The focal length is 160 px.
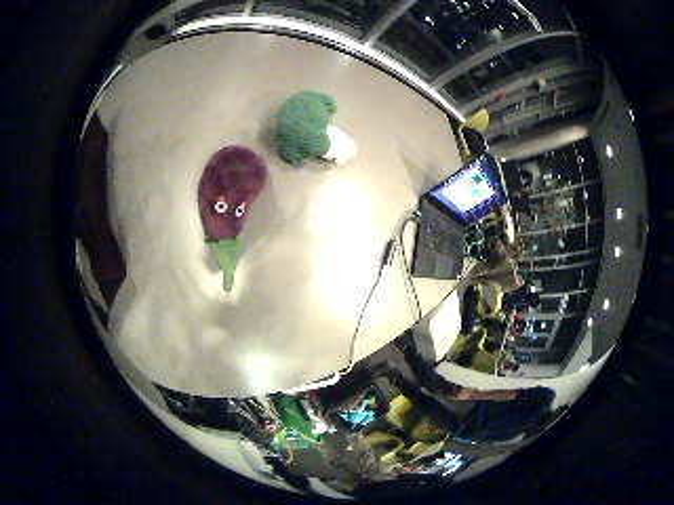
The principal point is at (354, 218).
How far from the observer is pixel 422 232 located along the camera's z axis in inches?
17.63

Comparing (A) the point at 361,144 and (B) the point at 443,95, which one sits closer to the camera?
(A) the point at 361,144

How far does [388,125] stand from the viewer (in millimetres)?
470

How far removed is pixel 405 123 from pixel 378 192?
1.108 feet

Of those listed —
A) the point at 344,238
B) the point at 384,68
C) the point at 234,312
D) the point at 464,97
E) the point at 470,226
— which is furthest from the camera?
the point at 464,97

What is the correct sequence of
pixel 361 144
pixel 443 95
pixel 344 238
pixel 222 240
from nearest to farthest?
pixel 222 240
pixel 344 238
pixel 361 144
pixel 443 95

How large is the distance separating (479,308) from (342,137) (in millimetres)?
3245

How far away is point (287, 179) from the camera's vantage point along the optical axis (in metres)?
0.277

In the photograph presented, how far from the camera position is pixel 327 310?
27.6 cm

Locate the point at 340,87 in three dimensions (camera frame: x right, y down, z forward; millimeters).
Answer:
(-53, -363, 386)

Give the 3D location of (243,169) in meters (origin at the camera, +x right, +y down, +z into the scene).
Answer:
(-0.147, -0.053, 0.170)

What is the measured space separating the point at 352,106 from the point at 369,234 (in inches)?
14.13

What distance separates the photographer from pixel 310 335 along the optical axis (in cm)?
24.7

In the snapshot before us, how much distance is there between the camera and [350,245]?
33.0cm

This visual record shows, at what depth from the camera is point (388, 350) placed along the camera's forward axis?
3.437ft

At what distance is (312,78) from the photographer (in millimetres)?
339

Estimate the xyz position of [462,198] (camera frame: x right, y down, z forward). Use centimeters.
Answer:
(36.2, -4.2, 48.5)

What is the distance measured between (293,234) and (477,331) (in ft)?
9.117

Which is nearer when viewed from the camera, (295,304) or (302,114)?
(302,114)

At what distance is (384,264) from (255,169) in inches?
12.75

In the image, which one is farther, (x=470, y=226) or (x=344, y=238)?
(x=470, y=226)

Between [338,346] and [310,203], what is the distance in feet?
1.020

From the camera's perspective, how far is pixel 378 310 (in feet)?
1.114
